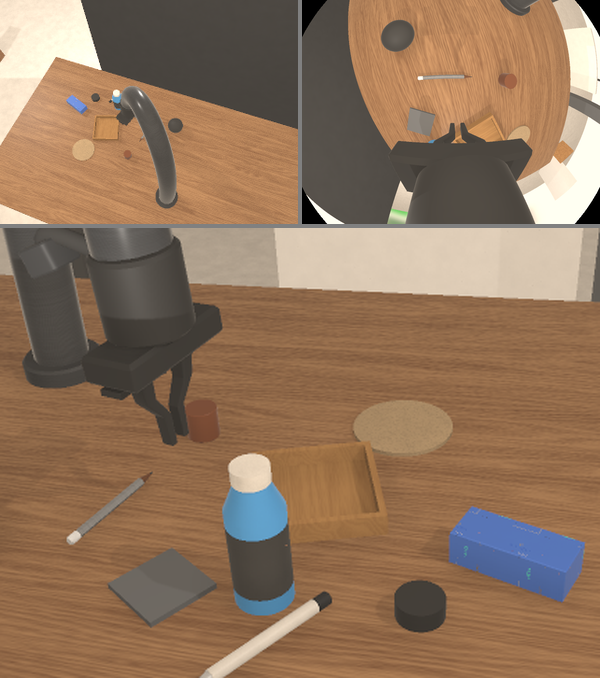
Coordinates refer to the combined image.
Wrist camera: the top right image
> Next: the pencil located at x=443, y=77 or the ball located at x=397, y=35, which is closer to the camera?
the ball
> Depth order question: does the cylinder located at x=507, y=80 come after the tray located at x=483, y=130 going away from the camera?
nope
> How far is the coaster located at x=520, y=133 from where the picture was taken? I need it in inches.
approx. 10.6 in
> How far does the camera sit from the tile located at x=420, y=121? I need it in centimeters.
approx. 24.4 cm
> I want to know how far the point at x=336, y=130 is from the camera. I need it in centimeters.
approx. 28.1 cm
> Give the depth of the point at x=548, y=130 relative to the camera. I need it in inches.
approx. 11.0 in
